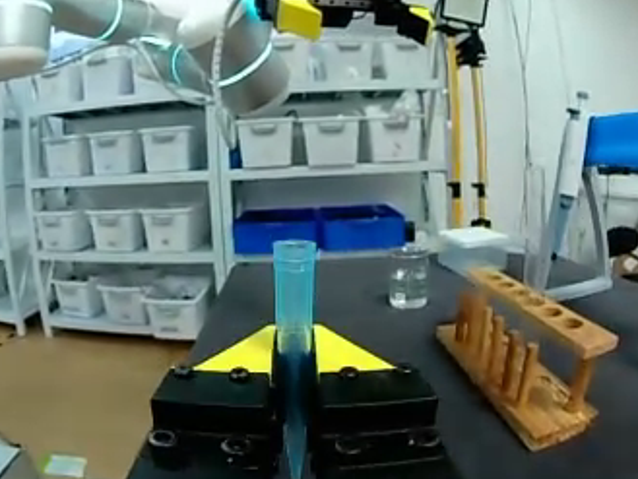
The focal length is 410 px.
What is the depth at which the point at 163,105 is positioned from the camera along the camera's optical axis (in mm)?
2108

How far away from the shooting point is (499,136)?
2545 millimetres

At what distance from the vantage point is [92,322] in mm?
2084

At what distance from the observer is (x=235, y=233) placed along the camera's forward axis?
199.1 centimetres

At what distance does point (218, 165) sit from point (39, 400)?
1.45 m

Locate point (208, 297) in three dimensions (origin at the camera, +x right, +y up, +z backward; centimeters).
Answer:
(-59.0, -32.3, -214.5)

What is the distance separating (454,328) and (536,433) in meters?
0.22

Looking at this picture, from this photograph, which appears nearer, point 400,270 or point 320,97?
point 400,270

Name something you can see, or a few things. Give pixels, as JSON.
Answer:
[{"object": "blue test tube", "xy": [293, 282]}]

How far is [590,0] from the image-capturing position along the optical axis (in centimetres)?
241.0

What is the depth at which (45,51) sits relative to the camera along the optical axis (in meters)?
0.44

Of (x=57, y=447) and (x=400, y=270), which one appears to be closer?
(x=400, y=270)

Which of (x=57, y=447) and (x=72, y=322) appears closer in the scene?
(x=57, y=447)

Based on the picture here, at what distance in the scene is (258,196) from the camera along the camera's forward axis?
99.63 inches

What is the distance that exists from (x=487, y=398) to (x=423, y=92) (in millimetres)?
2217

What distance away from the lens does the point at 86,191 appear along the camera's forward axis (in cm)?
240.2

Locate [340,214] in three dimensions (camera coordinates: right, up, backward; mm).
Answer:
(128, 151, -2462)

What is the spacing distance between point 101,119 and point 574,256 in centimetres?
344.9
